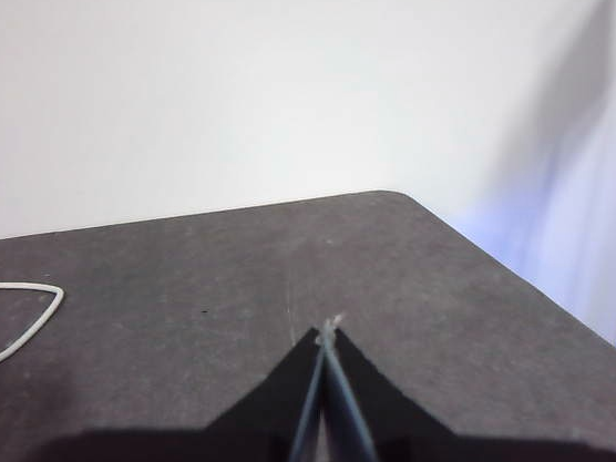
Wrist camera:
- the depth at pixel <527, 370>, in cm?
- 45.6cm.
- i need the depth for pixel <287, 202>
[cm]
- 85.4cm.
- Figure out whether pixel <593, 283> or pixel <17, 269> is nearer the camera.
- Pixel <17, 269>.
